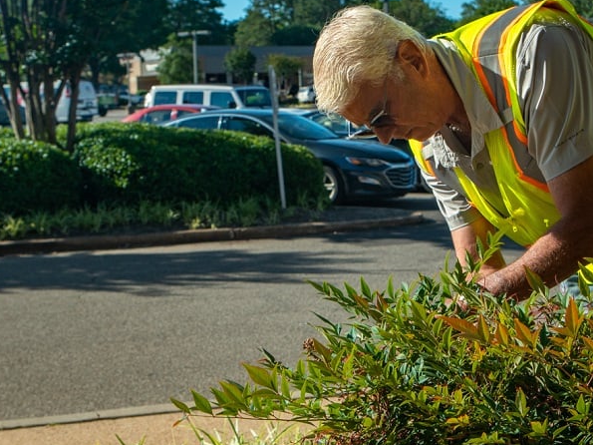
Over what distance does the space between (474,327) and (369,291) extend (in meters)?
0.29

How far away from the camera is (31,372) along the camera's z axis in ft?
19.5

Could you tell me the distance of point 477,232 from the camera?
271 cm

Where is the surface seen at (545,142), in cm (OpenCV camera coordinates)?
(56, -18, 218)

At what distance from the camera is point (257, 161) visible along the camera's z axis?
42.3 ft

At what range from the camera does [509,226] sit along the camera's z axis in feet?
8.72

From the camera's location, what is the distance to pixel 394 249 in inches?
398

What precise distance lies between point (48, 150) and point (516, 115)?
10779mm

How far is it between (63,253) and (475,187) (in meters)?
8.83

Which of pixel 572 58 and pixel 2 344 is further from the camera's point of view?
pixel 2 344

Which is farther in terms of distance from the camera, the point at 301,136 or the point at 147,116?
the point at 147,116

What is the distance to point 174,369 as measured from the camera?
19.2 ft

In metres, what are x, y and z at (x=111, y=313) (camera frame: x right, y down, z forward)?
(-1.39, 0.69, 7.53)

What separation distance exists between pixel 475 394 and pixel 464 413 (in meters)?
0.04

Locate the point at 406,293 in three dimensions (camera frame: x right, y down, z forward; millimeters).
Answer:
(219, 142, 1955)

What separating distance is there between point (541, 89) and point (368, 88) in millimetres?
395

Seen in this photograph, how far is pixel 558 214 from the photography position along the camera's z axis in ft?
7.98

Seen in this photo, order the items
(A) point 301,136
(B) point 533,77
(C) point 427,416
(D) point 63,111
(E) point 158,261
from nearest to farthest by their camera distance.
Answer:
(C) point 427,416
(B) point 533,77
(E) point 158,261
(A) point 301,136
(D) point 63,111

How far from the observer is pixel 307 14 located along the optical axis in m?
7.48

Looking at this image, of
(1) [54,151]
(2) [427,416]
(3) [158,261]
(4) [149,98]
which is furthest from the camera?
(4) [149,98]

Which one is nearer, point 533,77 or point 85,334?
point 533,77

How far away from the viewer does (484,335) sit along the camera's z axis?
1764 millimetres

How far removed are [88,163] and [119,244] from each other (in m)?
1.93
